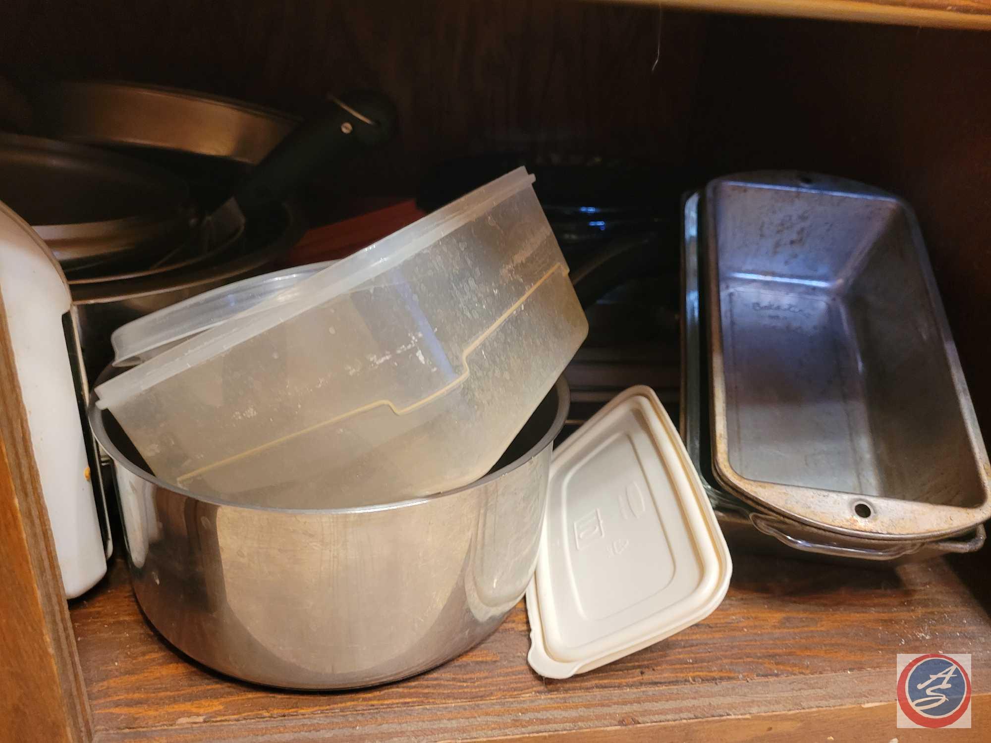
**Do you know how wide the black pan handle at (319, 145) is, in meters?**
0.029 meters.

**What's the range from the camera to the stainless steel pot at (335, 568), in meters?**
0.421 meters.

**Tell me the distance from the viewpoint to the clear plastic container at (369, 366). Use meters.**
0.398 meters.

